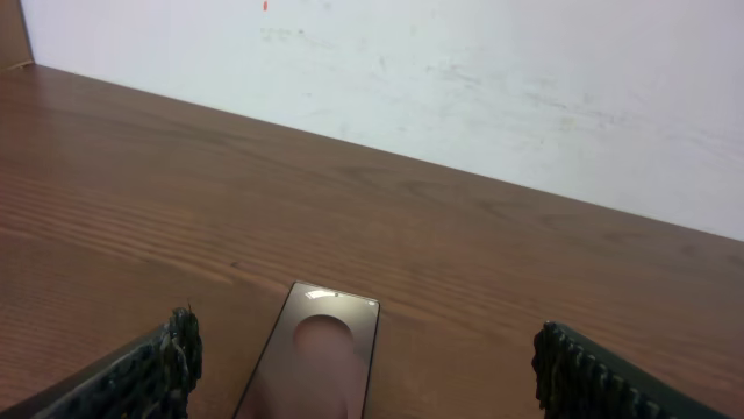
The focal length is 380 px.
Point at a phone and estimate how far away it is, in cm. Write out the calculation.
Position in the image: (308, 382)
Edges: (264, 349), (370, 367)
Size in pixels = sqrt((370 - 264)^2 + (367 - 349)^2) = 108 px
Actual size: about 7.6 cm
Depth = focal length * actual size / size in pixels = 380 * 7.6 / 108 = 26.7 cm
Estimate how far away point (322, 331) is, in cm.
28.5
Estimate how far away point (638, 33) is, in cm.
50.8
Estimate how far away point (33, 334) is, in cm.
24.0
